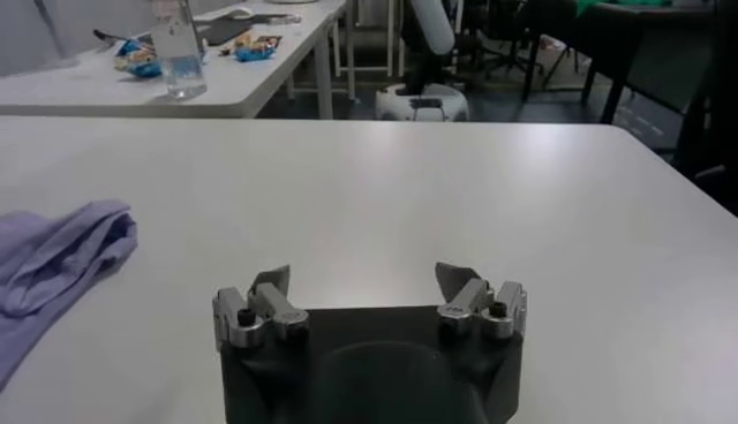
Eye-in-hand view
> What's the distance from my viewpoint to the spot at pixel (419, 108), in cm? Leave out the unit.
211.8
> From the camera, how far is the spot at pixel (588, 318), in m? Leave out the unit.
0.273
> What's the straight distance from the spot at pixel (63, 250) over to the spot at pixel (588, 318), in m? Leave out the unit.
0.424
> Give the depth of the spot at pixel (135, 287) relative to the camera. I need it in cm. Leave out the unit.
30.4
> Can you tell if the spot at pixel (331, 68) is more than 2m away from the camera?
Yes.
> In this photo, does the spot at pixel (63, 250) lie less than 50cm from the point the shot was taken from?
Yes.
